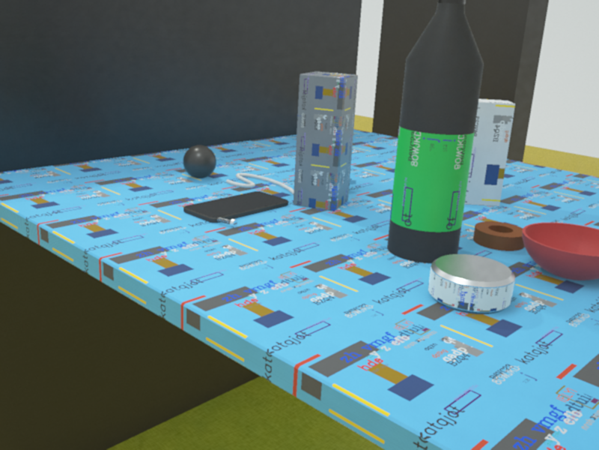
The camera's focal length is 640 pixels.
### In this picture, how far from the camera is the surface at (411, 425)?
45.6 cm

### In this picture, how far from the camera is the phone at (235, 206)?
92.3 cm

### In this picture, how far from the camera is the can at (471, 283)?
62.8 cm

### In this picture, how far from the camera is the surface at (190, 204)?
95.0 cm

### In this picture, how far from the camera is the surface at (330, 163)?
93.5 cm

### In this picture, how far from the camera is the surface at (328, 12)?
153.7 cm

